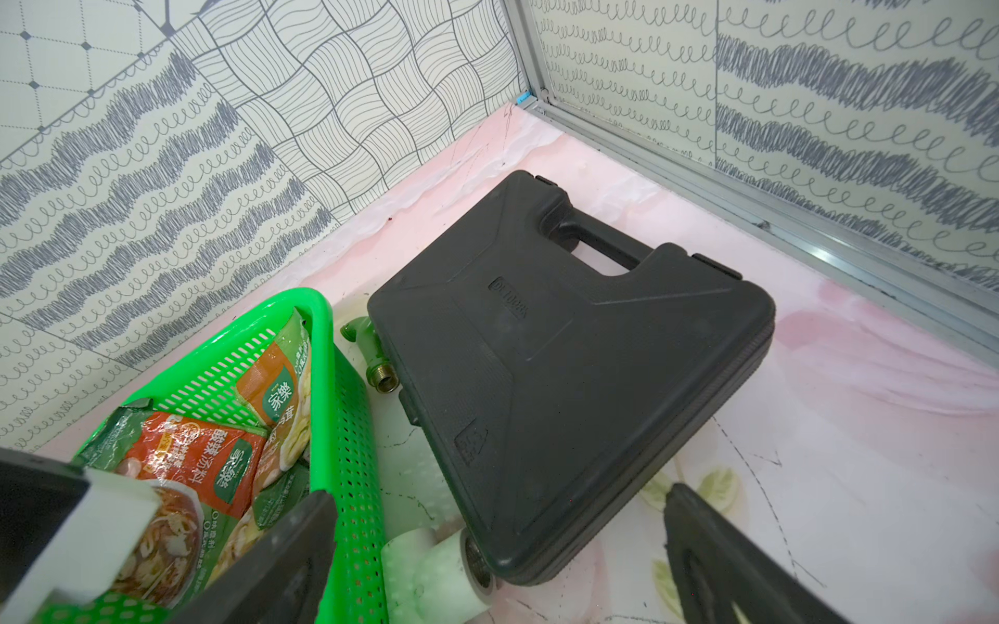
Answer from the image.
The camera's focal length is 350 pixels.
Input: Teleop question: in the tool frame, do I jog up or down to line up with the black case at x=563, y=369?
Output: down
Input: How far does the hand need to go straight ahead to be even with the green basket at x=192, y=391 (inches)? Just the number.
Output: 7.2
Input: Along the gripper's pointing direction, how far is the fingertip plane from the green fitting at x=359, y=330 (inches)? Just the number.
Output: 9.7
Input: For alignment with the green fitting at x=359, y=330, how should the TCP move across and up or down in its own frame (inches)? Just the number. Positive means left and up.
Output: (+5.6, -3.7)
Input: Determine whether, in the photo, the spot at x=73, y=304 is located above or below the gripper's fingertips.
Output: Above
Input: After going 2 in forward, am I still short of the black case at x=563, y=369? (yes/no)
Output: Yes
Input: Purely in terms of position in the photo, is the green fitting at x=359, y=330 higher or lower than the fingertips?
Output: Higher
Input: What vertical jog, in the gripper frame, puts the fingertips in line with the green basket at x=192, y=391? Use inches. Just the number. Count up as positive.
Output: -4.6
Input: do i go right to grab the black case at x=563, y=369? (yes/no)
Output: Yes
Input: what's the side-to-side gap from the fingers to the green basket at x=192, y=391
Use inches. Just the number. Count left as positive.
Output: +10.8
